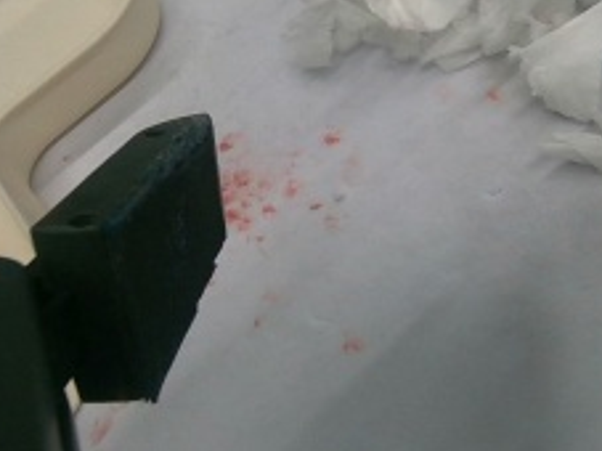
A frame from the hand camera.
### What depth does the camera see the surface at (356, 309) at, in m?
0.133 meters

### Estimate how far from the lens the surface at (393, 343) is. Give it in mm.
127 millimeters

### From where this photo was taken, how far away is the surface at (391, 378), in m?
0.123 meters

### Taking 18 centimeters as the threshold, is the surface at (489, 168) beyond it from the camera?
nope

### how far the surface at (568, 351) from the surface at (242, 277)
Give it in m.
0.079 meters

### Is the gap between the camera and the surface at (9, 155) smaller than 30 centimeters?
yep

